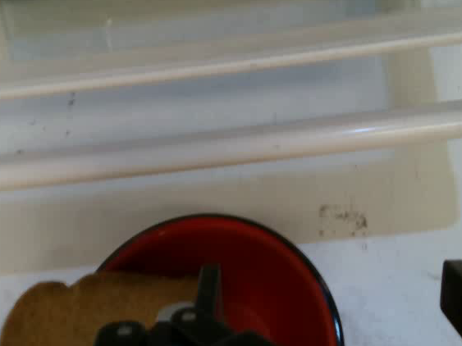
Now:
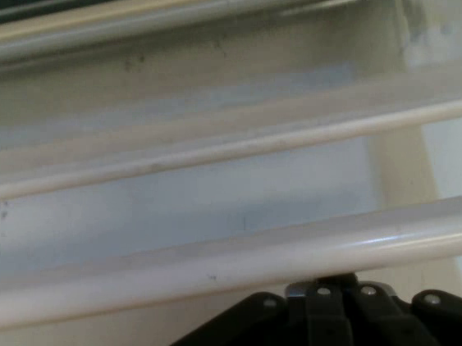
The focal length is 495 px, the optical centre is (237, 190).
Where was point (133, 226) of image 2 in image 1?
[182, 115]
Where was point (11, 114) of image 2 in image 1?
[74, 17]
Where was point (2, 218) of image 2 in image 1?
[71, 103]
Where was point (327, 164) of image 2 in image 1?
[346, 73]
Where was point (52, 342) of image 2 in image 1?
[117, 199]
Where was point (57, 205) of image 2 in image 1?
[118, 95]
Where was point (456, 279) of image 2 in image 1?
[443, 166]
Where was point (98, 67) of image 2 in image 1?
out of view
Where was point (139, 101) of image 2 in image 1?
[186, 12]
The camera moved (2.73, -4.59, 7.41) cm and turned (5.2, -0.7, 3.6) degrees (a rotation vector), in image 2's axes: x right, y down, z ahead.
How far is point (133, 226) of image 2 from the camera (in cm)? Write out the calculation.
Same point in image 1: (182, 115)
Lens distortion: small
Without the rotation = (182, 115) rotated by (-5.2, 0.7, -3.6) degrees = (185, 164)
Disparity in y = 164 - 226 = -62 px
Pixels from centre = 164 - 190 = -26 px
Depth = (focal length · move down - pixels from centre · move ahead) / disparity = (495 · (-4.59) - (-26) · 7.41) / (-62) = (-2272.05 - (-192.66)) / (-62) = -2079.39 / (-62) = 33.5 cm
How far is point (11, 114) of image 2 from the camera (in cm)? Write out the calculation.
Same point in image 1: (74, 17)
Lens distortion: small
Without the rotation = (74, 17) rotated by (-5.2, 0.7, -3.6) degrees = (76, 76)
Disparity in x = 76 - 11 = 65 px
Pixels from centre = 76 - 237 = -161 px
Depth = (focal length · move right - pixels from centre · move ahead) / disparity = (495 · 2.73 - (-161) · 7.41) / 65 = (1351.35 - (-1193.01)) / 65 = 2544.36 / 65 = 39.1 cm
